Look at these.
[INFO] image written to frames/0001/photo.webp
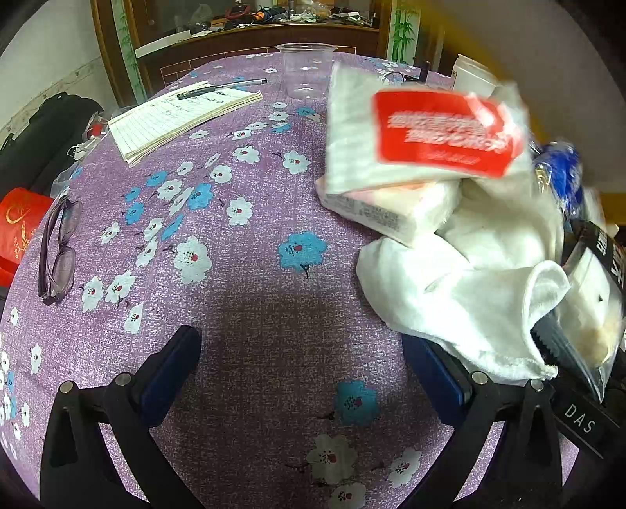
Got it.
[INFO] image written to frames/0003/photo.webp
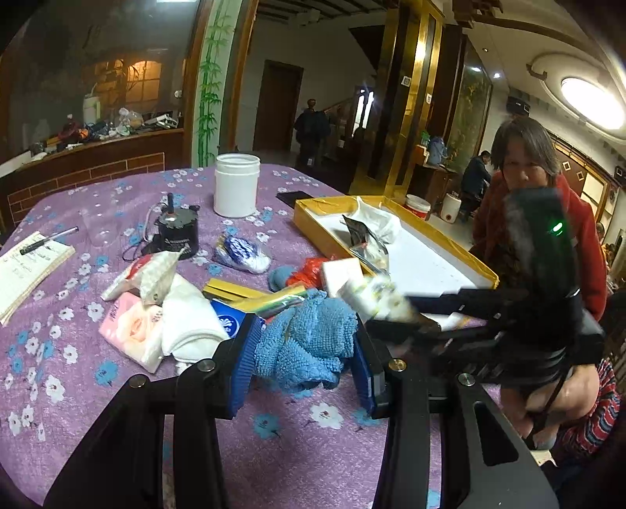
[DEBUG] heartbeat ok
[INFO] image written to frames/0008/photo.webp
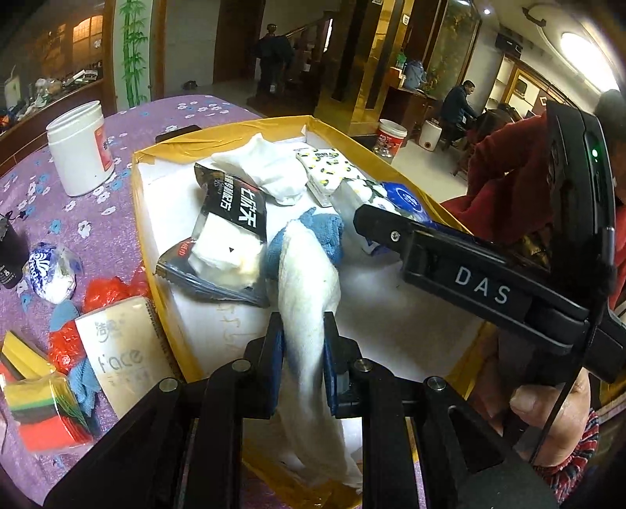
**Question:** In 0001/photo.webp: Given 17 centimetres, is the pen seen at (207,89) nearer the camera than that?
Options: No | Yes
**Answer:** No

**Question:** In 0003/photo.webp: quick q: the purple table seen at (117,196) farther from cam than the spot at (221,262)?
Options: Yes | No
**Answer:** Yes

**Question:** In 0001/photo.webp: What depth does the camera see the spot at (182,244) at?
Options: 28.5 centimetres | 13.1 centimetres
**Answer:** 13.1 centimetres

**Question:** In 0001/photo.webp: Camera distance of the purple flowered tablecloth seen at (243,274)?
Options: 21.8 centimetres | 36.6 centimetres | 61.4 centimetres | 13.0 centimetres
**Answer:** 13.0 centimetres

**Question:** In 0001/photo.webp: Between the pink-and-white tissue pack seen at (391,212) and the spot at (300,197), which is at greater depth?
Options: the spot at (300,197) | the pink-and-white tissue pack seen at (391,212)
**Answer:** the spot at (300,197)

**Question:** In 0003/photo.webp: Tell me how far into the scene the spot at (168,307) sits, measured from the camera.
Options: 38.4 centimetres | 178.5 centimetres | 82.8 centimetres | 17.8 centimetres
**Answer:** 17.8 centimetres

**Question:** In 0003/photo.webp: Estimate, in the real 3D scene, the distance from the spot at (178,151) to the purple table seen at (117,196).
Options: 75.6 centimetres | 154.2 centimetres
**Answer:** 75.6 centimetres

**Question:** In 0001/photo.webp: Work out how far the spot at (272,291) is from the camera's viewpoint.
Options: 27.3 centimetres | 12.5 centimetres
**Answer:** 12.5 centimetres

